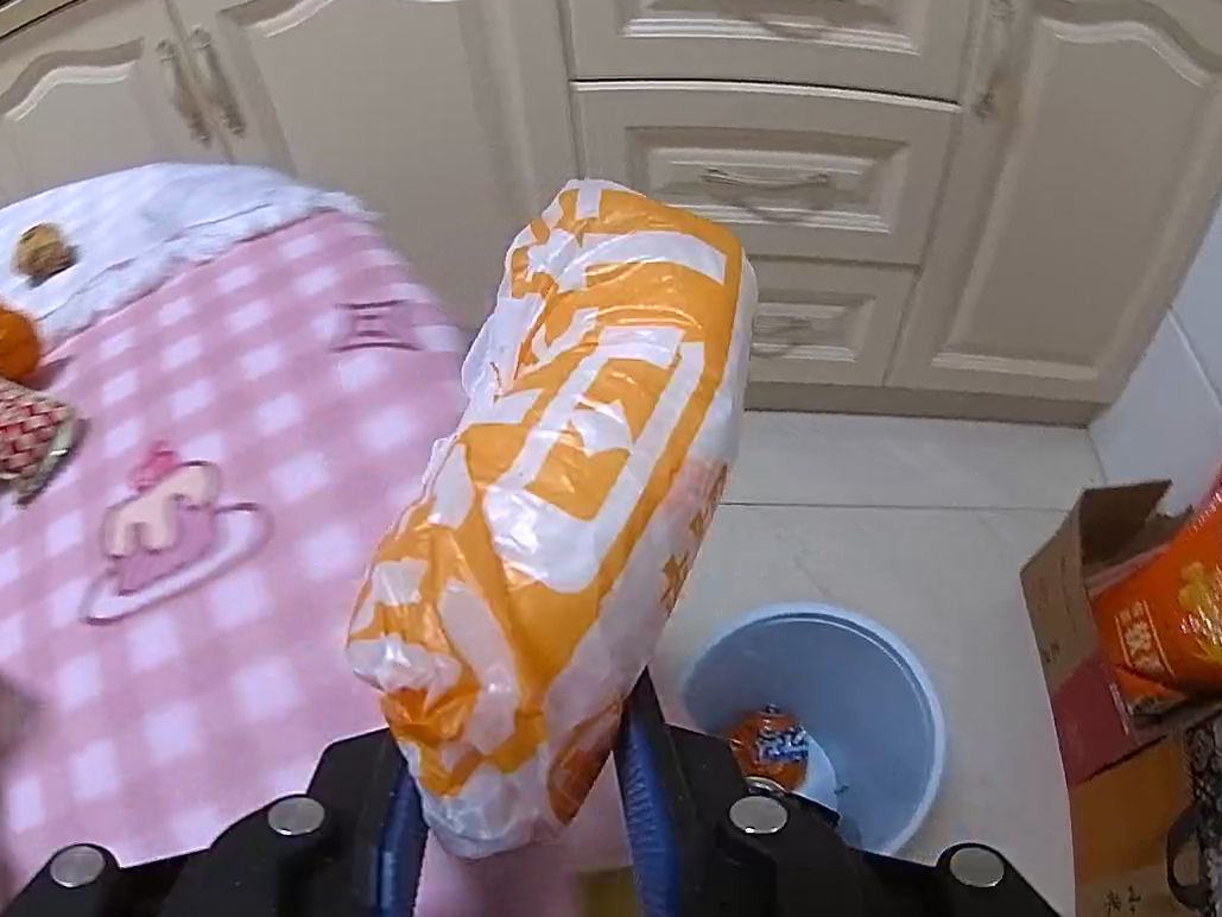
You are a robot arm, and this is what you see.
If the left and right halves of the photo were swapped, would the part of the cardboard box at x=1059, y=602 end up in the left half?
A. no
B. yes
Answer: B. yes
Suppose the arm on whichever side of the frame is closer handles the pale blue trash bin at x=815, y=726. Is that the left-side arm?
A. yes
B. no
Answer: B. no
